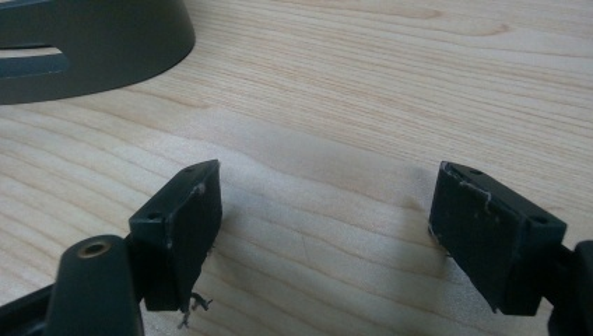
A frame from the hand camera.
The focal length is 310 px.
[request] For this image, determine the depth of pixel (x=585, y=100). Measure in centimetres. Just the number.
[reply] 17
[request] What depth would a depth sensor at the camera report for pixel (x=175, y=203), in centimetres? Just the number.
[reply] 7
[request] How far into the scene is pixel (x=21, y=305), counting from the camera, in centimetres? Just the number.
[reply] 6
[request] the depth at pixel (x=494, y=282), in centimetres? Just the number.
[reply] 7
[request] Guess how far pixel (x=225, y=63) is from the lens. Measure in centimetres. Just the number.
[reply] 19
